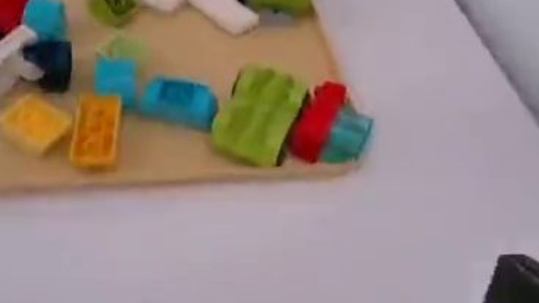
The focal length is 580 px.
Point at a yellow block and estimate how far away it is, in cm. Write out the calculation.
Position in the image: (33, 124)
Opposite edges: (19, 146), (47, 103)
Size in pixels = √((47 - 19)² + (146 - 103)²) = 51 px
Physical size ≈ 3.9 cm
Depth = focal length × physical size / size in pixels = 580 × 3.9 / 51 = 44.4 cm
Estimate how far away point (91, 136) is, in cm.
43.5
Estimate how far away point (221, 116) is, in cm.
44.7
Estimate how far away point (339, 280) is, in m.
0.389
